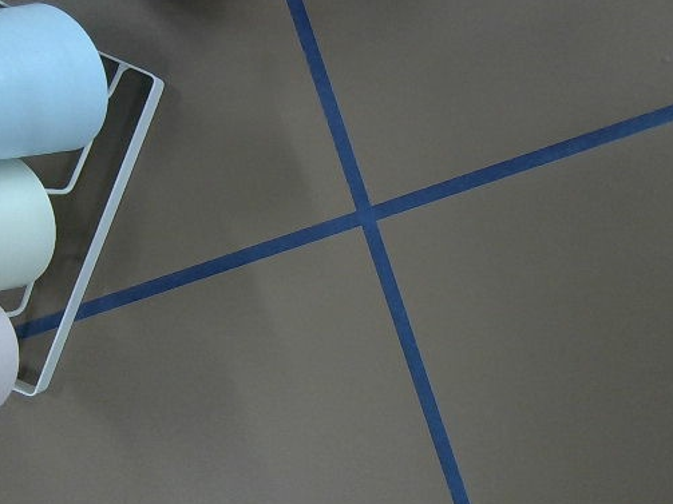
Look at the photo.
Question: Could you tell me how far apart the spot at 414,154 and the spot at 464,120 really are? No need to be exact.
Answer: 0.04 m

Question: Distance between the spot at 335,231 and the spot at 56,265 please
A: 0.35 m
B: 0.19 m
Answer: B

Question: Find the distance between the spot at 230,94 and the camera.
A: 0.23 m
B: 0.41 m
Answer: B

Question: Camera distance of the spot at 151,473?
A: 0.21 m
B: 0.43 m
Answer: B

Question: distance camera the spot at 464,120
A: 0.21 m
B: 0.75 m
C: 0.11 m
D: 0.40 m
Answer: D

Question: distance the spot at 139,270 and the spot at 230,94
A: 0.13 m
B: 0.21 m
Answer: A

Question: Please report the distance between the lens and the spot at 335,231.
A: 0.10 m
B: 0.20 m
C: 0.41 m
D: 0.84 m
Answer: C

